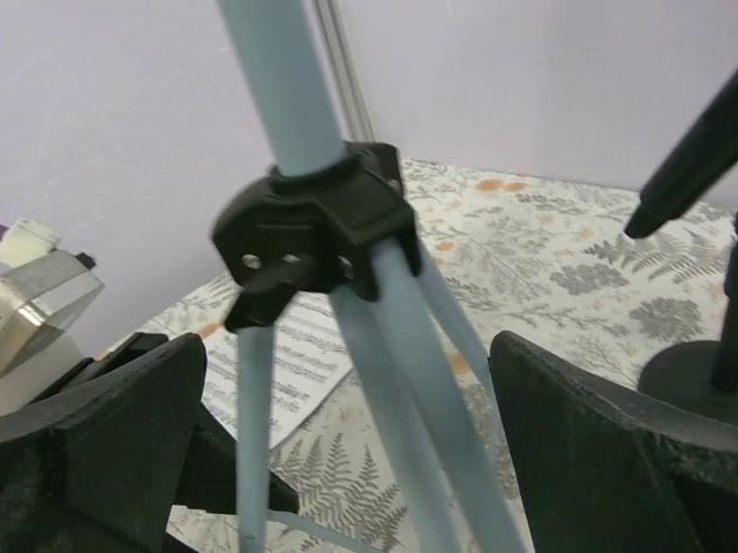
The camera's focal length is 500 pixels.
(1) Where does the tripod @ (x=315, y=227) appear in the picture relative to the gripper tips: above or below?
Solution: above
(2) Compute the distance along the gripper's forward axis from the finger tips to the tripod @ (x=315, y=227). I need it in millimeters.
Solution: 19 mm
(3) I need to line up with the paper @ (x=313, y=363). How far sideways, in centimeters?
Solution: 3.8 cm to the left
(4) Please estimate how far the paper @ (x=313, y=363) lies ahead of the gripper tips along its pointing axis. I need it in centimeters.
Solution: 19.3 cm
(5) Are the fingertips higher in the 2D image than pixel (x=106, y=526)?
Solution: yes
